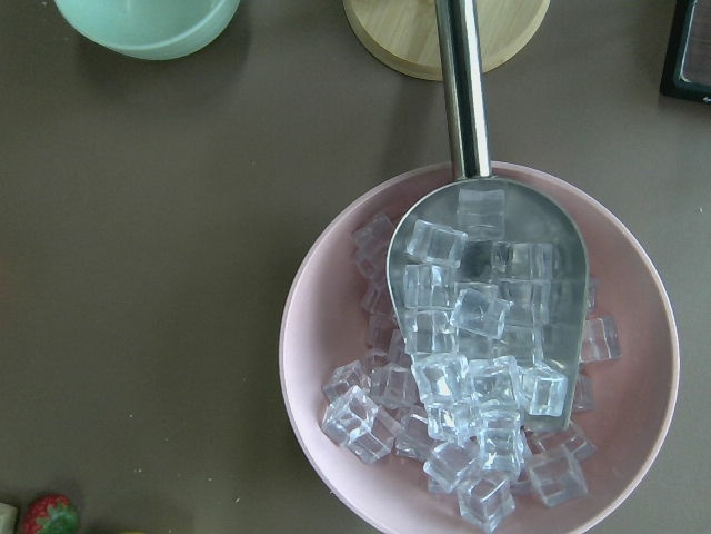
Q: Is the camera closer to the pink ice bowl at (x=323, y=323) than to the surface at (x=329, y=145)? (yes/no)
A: yes
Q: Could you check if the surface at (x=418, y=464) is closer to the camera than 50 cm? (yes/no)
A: yes
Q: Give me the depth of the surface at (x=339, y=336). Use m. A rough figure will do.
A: ~0.33 m
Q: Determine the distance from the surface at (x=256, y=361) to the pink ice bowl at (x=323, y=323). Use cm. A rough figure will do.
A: ~8 cm
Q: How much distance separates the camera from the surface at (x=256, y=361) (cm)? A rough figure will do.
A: ~37 cm
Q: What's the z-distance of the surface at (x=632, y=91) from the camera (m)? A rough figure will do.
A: ~0.36 m
